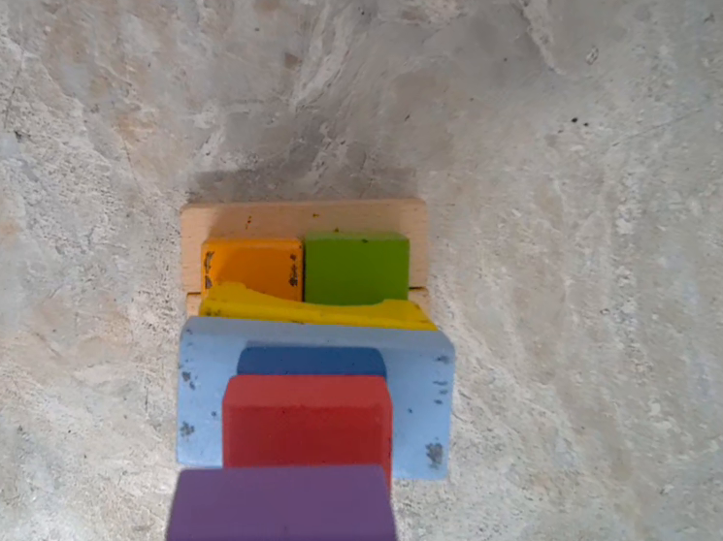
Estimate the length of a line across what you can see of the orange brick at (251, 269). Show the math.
True span ≈ 2.9 cm
Edges: (201, 269), (303, 269)
Span in the image = 303 − 201 = 102 px
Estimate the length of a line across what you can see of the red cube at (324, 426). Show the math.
True span ≈ 2.9 cm
Edges: (223, 424), (392, 428)
Span in the image = √((392 − 223)² + (428 − 424)²) = 169 px
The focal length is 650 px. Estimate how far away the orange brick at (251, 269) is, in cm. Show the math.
Depth = focal length × true span / span in the image = 650 × 2.9 / 102 = 18.5 cm
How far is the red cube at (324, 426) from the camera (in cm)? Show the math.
Depth = focal length × true span / span in the image = 650 × 2.9 / 169 = 11.2 cm
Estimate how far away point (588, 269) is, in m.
0.216
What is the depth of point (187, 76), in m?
0.209
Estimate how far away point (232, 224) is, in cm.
19.8
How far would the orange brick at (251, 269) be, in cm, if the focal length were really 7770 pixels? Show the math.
Depth = focal length × true span / span in the image = 7770 × 2.9 / 102 = 220.9 cm
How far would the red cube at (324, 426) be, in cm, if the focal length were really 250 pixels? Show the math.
Depth = focal length × true span / span in the image = 250 × 2.9 / 169 = 4.3 cm
